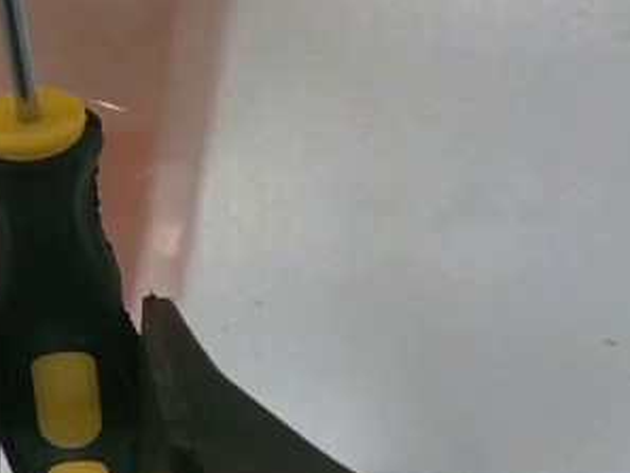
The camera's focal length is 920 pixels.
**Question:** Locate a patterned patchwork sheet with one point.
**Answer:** I can't spot any patterned patchwork sheet.

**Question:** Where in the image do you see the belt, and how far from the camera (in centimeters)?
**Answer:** I don't see any belt in this image.

**Question:** If I'm looking through this camera, how far away is the screwdriver? Answer in a sentence.
**Answer:** The depth is 12.8 cm.

